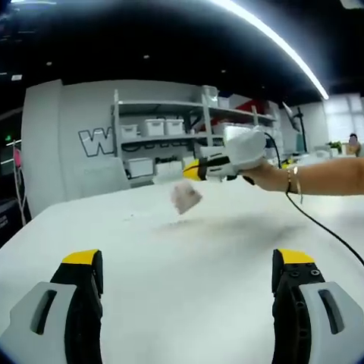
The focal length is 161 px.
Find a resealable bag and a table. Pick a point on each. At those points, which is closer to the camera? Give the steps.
Resealable bag: at (185, 196), depth ≈ 39.0 cm
Table: at (190, 258), depth ≈ 25.6 cm
Compare the depths: 25.6 < 39.0
Closer: table
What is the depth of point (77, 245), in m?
0.320
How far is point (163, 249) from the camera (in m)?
0.293
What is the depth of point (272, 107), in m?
4.001
